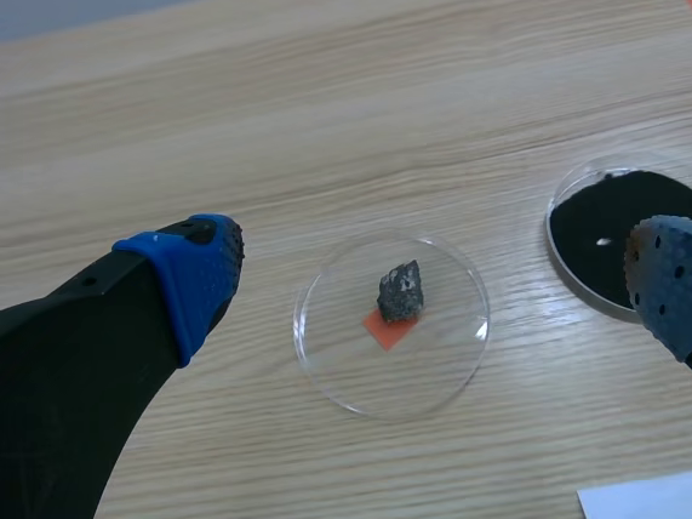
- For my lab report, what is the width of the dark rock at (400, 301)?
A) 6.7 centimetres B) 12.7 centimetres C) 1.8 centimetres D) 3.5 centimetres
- C
